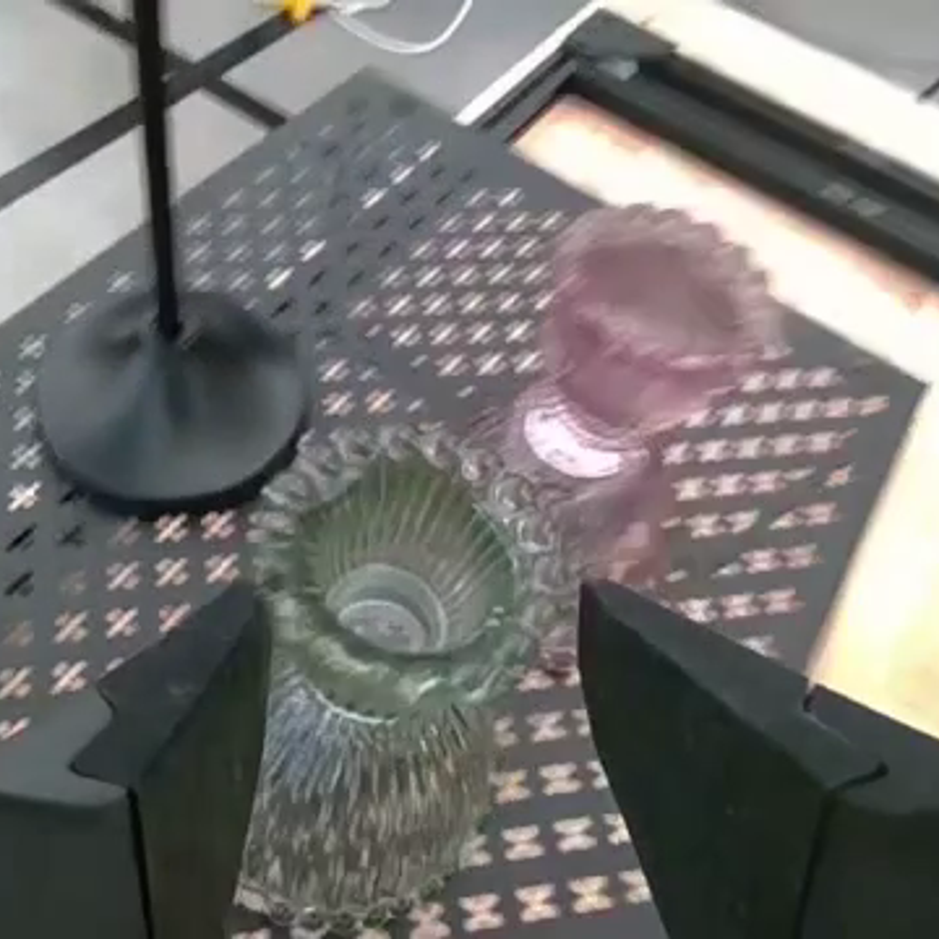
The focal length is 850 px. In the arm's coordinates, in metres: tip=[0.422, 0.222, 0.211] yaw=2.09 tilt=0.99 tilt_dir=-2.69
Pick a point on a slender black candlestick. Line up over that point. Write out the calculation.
Slender black candlestick: pixel (157, 165)
Going straight down, the gripper lands at: (427, 634)
Gap right in the image ≈ -0.046 m
Gap up in the image ≈ 0.089 m
Image right, in the arm's axes = (cos(yaw), sin(yaw)) = (cos(2.09), sin(2.09)) = (-0.496, 0.868)
Image up, in the arm's axes = (-sin(yaw), cos(yaw)) = (-0.868, -0.496)
Move = gap right * image right + gap up * image up = -0.046 * (-0.496, 0.868) + 0.089 * (-0.868, -0.496) = (-0.054, -0.084) m
New position = tip + move = (0.422, 0.222) + (-0.054, -0.084) = (0.368, 0.138) m
Length of the move = sqrt((-0.054)^2 + (-0.084)^2) = 0.100 m
Lined up before the move (within 0.02 m)? 0.100 >= 0.02, so no
